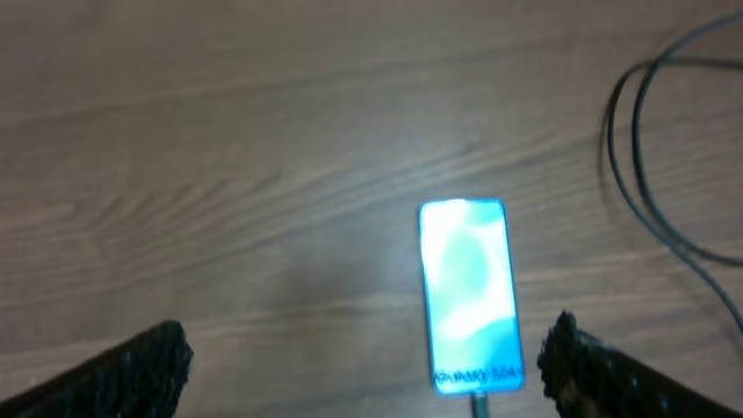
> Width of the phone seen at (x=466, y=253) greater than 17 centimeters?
no
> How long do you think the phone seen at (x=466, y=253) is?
In real life, the phone seen at (x=466, y=253) is about 16.0 centimeters long.
